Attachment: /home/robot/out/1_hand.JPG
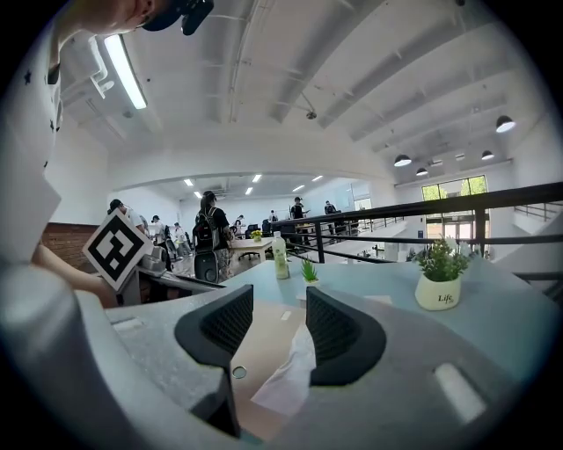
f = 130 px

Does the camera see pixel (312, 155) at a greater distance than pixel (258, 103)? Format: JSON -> {"result": true}
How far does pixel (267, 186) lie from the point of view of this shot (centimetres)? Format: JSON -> {"result_cm": 528}
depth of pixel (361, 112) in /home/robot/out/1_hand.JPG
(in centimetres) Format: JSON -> {"result_cm": 274}
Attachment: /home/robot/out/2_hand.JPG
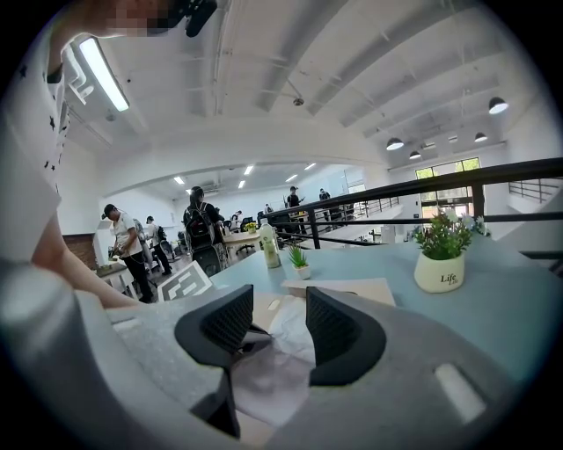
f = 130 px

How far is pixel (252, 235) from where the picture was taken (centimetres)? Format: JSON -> {"result_cm": 190}
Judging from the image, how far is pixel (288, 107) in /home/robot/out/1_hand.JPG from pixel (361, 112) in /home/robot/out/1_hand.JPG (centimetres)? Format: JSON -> {"result_cm": 220}
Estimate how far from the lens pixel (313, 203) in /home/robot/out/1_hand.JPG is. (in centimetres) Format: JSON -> {"result_cm": 559}
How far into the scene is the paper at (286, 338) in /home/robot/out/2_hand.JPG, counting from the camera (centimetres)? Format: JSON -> {"result_cm": 20}
